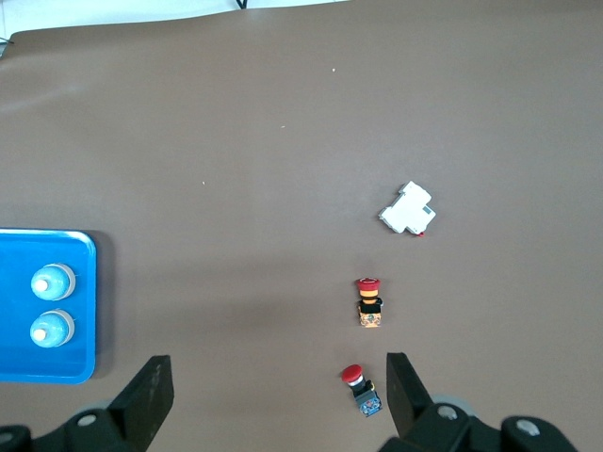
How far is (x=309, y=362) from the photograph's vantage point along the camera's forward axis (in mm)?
634

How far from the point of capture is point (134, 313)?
645 millimetres

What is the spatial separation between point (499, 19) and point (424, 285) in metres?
0.464

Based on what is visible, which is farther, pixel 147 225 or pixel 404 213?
pixel 147 225

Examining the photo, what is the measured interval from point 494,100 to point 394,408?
61.7cm

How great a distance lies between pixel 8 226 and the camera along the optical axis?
0.648 m

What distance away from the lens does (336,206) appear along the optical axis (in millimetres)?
624

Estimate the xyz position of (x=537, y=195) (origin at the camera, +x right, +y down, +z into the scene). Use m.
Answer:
(0.394, -0.054, 0.609)

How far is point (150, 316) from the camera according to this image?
2.112 ft

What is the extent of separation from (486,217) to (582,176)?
172mm

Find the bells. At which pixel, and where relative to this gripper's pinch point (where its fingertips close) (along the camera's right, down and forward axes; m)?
(52, 281), offset (-0.411, 0.030, 0.442)

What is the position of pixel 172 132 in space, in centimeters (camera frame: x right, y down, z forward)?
(-22.8, -16.6, 63.2)

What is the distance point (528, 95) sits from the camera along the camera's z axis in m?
0.604

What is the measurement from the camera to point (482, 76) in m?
0.606

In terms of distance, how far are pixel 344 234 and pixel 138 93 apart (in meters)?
0.434

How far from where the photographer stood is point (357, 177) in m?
0.621

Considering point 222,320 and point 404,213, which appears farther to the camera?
point 222,320
